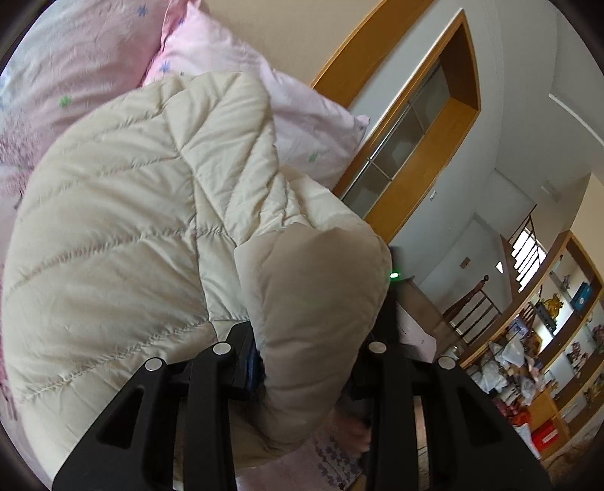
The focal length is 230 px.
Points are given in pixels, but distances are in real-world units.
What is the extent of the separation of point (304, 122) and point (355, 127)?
6.84 inches

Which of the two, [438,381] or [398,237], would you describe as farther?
[398,237]

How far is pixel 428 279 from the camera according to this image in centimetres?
338.7

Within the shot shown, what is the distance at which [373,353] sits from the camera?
0.073 meters

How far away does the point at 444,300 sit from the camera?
10.444ft

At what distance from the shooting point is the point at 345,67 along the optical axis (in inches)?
23.46

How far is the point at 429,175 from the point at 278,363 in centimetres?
191.6

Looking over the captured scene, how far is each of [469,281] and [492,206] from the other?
1.208 m

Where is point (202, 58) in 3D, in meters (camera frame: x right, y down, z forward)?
(-0.163, -0.318, 0.268)

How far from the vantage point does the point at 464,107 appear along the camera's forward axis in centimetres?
128.9

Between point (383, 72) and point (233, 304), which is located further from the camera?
point (383, 72)

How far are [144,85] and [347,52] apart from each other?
0.616 meters

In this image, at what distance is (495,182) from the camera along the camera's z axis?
7.914 ft

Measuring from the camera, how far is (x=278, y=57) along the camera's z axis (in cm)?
48.2

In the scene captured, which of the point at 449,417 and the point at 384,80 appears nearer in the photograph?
the point at 449,417

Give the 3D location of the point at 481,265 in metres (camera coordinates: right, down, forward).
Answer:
(2.778, 0.263, 2.778)

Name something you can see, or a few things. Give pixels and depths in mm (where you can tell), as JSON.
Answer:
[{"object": "pink pillow", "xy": [234, 53], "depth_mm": 277}, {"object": "cream quilted puffer jacket", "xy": [125, 212]}, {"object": "wood-framed window", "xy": [423, 125]}]

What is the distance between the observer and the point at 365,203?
1.873m
